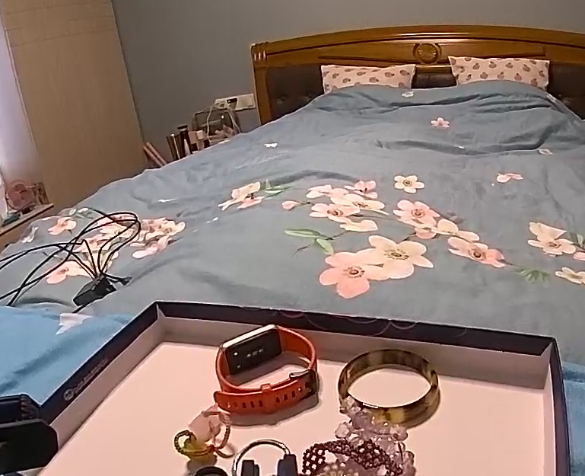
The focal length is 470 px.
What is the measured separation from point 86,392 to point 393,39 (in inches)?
84.89

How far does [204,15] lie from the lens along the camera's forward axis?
8.119ft

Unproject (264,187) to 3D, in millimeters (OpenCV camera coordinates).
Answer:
(-56, -103, 950)

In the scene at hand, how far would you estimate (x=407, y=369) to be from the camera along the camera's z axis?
28.7 cm

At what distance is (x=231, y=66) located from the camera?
8.333 feet

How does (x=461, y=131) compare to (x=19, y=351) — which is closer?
(x=19, y=351)

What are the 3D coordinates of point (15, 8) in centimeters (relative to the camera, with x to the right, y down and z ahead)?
(-144.3, -138.7, 204.4)

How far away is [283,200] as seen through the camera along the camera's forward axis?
76.7 cm

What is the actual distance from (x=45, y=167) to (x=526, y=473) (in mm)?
2661

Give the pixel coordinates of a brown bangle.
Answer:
(389, 382)

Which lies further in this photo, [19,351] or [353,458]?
[19,351]

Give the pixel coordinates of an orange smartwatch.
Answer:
(265, 365)

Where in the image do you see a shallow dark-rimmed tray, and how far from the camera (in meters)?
(558, 442), 0.187 meters

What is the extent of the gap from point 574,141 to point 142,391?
1626 mm

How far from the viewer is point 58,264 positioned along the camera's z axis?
869 millimetres

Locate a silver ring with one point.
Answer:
(262, 451)

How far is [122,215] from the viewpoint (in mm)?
1133

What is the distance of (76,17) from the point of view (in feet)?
7.941

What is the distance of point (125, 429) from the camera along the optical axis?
268 mm

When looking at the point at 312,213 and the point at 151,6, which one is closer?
the point at 312,213

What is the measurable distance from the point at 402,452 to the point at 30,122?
261.6 centimetres
